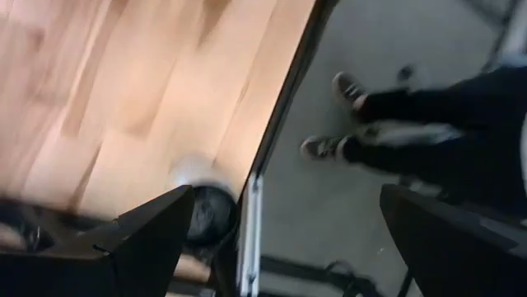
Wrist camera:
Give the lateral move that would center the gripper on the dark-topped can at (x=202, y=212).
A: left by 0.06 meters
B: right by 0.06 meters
A
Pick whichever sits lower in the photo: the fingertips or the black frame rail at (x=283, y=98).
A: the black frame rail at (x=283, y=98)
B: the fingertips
B
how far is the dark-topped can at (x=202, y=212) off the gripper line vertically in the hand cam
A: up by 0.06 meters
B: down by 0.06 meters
B
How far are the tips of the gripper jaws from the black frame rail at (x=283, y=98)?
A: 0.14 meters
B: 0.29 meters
B
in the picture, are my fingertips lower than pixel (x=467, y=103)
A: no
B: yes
B
